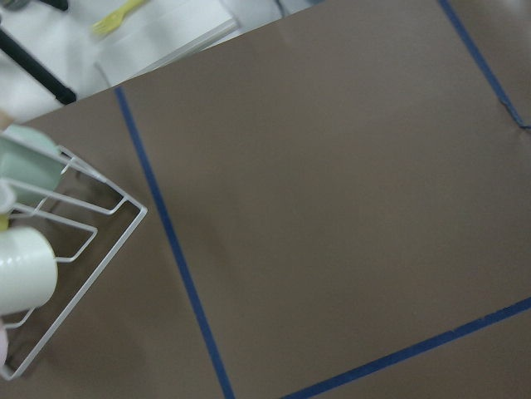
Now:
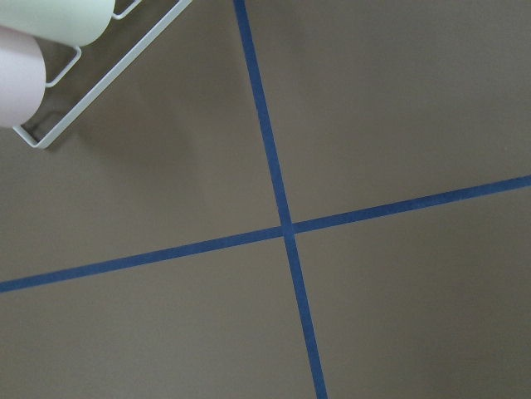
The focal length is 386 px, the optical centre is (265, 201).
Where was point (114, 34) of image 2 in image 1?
[72, 269]
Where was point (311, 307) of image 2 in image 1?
out of view
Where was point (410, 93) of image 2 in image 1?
[321, 278]
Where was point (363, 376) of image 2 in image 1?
out of view
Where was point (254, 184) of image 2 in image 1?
[201, 381]
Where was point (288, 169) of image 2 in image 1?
[229, 363]
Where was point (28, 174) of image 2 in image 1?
out of view
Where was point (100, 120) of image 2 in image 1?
[65, 344]
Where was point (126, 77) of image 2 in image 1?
[84, 303]
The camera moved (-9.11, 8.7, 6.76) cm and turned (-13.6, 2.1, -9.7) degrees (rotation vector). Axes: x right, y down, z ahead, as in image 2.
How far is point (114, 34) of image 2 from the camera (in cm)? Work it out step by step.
Same point in image 1: (72, 269)
Lens distortion: small
Without the rotation = (72, 269) rotated by (13.6, -2.1, 9.7) degrees = (54, 142)
Parallax in y = 142 - 34 = 108 px
Pixels from centre = 142 - 201 = -59 px
Depth = (focal length * move down - pixels from centre * move ahead) / parallax = (386 * 8.7 - (-59) * 6.76) / 108 = (3358.2 - (-398.84)) / 108 = 3757.04 / 108 = 34.8 cm
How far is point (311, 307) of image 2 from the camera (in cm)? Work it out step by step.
Same point in image 1: out of view, so can't triangulate
Depth by eye ≈ 35.6 cm
